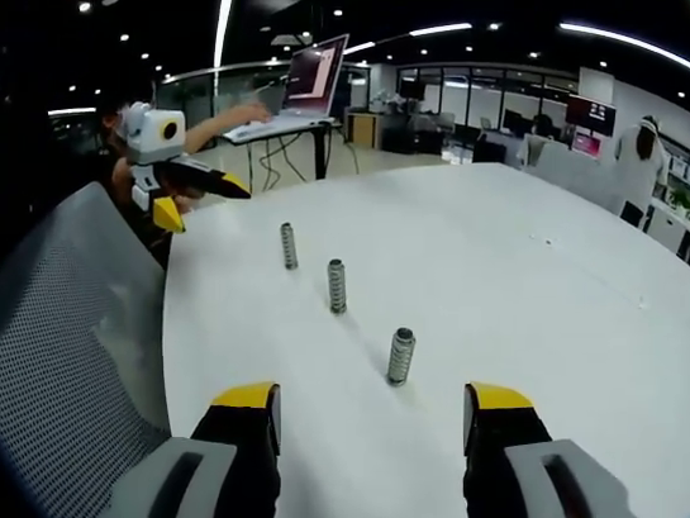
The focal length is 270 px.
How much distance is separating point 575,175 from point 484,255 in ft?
3.139

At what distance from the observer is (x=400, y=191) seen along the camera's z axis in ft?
1.952

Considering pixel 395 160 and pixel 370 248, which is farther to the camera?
pixel 395 160

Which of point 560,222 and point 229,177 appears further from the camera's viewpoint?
point 560,222

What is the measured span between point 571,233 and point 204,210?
82.8cm

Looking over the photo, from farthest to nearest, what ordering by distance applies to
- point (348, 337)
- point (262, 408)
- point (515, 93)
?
point (515, 93)
point (348, 337)
point (262, 408)

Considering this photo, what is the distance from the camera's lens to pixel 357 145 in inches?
186.57

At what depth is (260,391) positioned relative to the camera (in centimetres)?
9.3

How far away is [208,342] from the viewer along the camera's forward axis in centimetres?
23.4

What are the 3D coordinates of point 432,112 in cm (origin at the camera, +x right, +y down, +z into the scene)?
(178.1, -312.8, 484.3)

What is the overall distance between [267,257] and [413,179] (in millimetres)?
483

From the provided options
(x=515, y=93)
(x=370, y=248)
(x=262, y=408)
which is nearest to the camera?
(x=262, y=408)

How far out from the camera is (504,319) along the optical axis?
0.245m

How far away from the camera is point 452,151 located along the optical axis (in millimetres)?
4305

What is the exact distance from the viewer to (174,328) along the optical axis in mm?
248

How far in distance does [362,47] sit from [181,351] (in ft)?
21.808

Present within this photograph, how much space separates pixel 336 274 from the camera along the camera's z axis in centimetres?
23.9

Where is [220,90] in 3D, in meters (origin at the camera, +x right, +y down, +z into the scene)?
(-2.736, -3.674, 4.539)

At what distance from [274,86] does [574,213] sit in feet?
19.547

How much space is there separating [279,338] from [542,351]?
0.260 metres

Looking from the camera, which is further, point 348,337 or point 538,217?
point 538,217

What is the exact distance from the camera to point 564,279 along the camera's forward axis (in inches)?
11.76

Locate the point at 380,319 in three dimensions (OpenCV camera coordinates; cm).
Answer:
(3.5, 6.0, 25.7)
